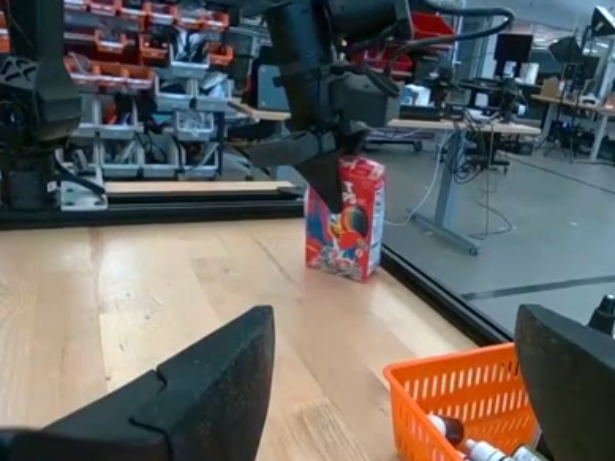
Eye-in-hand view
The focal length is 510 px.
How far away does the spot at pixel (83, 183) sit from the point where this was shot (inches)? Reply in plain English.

I'd say 25.1 inches.

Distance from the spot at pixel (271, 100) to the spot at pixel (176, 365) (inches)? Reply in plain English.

~88.5 inches

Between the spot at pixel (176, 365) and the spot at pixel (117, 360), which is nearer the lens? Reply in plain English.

The spot at pixel (176, 365) is in front.

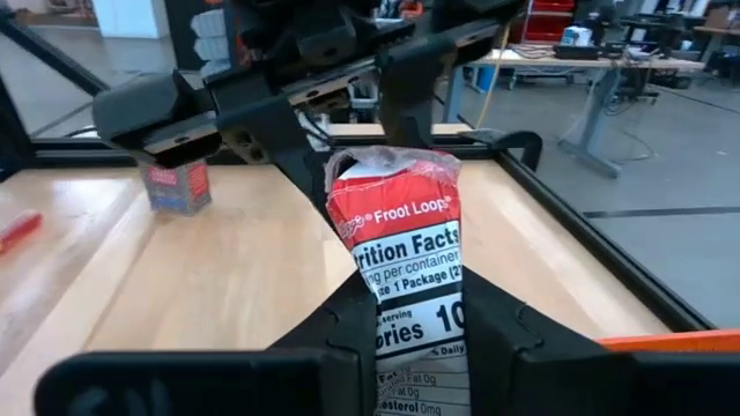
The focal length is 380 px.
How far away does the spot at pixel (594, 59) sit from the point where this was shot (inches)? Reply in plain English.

I'd say 88.1 inches.

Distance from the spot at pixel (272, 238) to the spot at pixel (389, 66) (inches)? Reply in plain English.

~11.8 inches

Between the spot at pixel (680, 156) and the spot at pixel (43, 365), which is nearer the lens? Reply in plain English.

The spot at pixel (43, 365) is in front.

